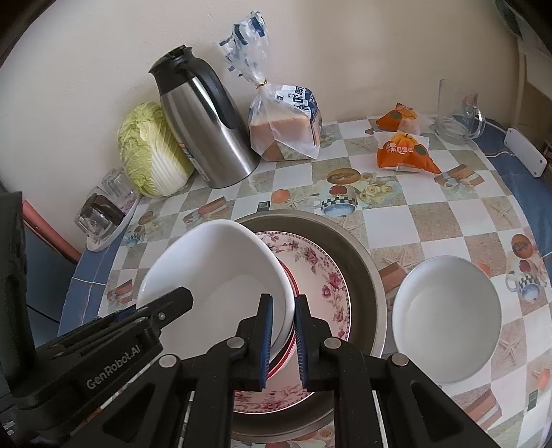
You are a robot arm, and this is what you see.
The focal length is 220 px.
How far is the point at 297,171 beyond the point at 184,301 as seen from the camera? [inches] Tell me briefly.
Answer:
Around 9.1 inches, I think.
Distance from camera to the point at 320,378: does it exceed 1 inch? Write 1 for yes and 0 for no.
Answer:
1
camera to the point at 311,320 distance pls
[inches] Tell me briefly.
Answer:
3.6 inches.
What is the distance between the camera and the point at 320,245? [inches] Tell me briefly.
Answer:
Looks like 8.1 inches.
